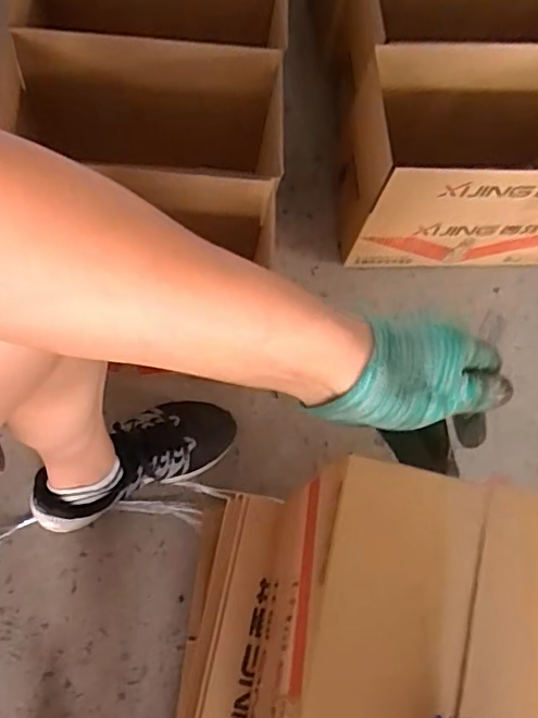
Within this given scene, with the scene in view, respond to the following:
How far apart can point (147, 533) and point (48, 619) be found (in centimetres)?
17.1

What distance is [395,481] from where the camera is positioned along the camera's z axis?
37.4 centimetres

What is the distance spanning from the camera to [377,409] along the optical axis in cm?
36.9

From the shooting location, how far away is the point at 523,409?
0.94 m

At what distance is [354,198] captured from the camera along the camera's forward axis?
3.042 ft

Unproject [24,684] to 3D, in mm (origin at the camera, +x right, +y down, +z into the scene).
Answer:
(-315, 421, 692)

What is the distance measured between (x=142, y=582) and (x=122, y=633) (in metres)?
0.07

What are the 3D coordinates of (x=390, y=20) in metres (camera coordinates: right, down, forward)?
(0.170, -0.483, 1.025)

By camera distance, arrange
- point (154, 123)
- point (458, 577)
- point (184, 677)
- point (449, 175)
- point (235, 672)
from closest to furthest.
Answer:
point (458, 577)
point (235, 672)
point (184, 677)
point (449, 175)
point (154, 123)

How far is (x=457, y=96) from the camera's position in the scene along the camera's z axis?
3.113ft

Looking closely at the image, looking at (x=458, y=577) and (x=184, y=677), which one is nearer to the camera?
(x=458, y=577)

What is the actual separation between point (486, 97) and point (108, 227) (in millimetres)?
802

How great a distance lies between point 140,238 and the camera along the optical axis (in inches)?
12.44

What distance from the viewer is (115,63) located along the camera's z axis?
823 mm

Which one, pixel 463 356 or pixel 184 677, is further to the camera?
pixel 184 677

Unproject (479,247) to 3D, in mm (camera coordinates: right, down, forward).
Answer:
(302, -148, 971)

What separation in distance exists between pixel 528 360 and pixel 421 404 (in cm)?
67.0

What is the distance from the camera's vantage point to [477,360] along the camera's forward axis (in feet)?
1.32

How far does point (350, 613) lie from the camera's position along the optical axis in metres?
0.36

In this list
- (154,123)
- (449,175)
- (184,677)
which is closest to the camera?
(184,677)

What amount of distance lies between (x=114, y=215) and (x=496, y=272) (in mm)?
827

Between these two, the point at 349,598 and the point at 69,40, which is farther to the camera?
the point at 69,40

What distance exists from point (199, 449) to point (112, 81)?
1.617ft
